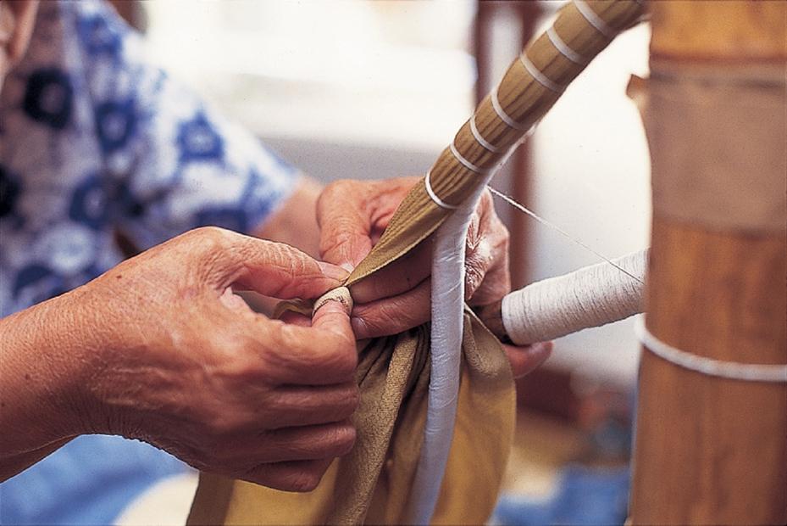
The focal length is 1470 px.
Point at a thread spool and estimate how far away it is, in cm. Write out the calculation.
Pixel: (573, 301)
Endpoints: (491, 327), (644, 276)
Size in the image = sqrt((644 - 491)**2 + (327 - 276)**2) = 161 px
Actual size ~ 8.5 cm
Distance from the camera = focal length * actual size / size in the image = 1470 * 8.5 / 161 = 77.6 cm
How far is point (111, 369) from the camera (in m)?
0.715
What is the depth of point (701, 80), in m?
0.578
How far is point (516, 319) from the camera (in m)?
0.811
